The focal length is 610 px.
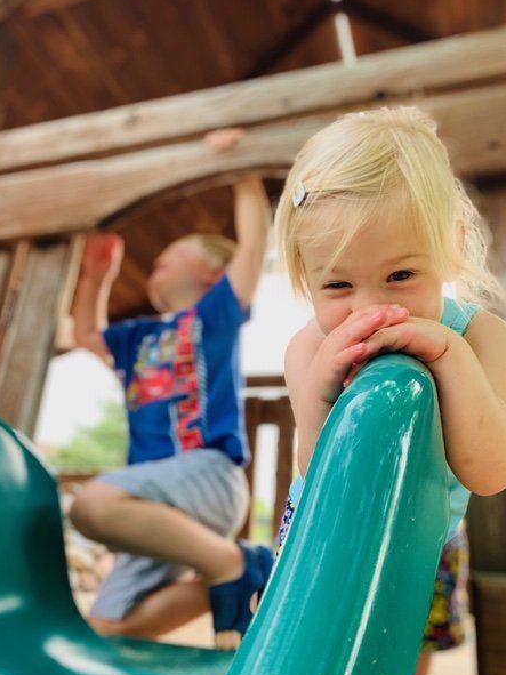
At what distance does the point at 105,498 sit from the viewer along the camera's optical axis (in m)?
1.08

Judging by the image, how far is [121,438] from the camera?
595 inches

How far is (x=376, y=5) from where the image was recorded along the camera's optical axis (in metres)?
2.97

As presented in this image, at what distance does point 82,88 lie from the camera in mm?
2883

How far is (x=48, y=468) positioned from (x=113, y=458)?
14.2 m

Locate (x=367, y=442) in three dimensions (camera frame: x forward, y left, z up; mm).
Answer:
(344, -64, -59)

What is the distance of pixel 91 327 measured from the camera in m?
1.68

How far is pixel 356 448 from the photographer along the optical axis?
13.5 inches

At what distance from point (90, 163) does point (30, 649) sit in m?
1.28

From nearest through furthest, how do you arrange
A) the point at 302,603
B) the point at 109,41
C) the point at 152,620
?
the point at 302,603 < the point at 152,620 < the point at 109,41

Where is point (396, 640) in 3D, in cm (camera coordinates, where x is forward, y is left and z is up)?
(31, -7, -15)

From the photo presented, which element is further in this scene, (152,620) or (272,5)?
(272,5)

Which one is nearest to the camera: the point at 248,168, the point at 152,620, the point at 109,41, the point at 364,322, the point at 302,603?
the point at 302,603

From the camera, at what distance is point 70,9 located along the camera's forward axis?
250 centimetres

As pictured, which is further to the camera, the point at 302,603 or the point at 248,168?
the point at 248,168

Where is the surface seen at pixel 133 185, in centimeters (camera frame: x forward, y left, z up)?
(155, 31, 39)

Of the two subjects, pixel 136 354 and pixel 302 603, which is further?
pixel 136 354

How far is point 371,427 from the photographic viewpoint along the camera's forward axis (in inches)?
13.8

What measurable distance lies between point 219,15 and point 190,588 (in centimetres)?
253

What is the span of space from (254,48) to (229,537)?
2597mm

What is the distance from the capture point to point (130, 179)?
156 centimetres

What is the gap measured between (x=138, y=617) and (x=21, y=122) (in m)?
2.49

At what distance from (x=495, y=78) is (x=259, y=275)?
68cm
